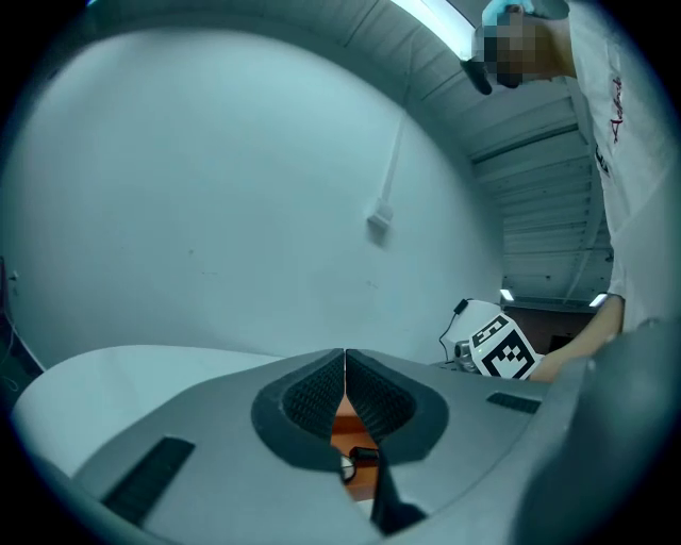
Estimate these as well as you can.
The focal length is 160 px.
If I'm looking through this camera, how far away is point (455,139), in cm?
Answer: 105.2 cm
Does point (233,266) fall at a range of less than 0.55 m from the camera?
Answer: Yes
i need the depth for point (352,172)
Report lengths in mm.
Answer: 556 mm
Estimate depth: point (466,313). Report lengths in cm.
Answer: 48.9 cm
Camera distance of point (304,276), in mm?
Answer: 483 mm
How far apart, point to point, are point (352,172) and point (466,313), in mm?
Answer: 671 mm
